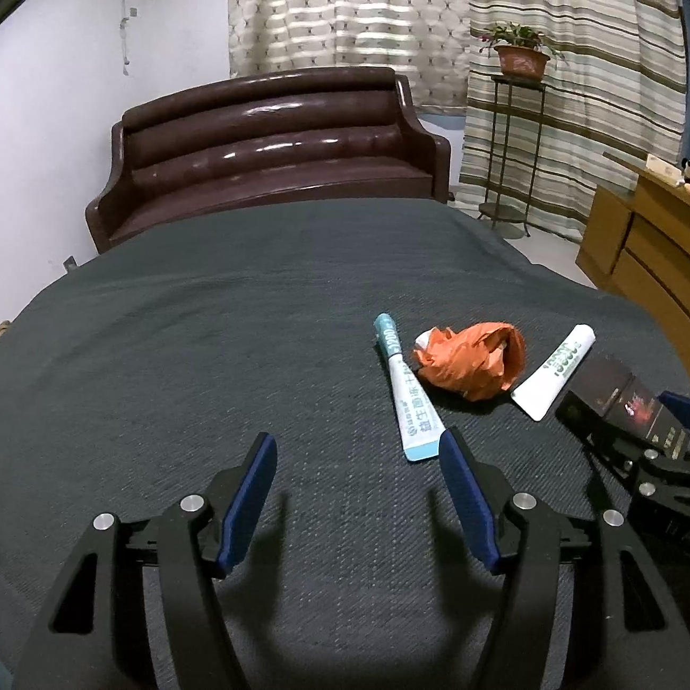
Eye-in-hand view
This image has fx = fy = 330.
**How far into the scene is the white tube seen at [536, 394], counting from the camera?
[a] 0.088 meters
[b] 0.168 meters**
[b]

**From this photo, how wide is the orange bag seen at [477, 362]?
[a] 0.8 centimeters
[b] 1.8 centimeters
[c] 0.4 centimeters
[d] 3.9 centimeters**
[d]

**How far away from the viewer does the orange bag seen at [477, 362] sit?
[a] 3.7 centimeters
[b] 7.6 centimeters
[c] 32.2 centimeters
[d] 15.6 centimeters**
[d]

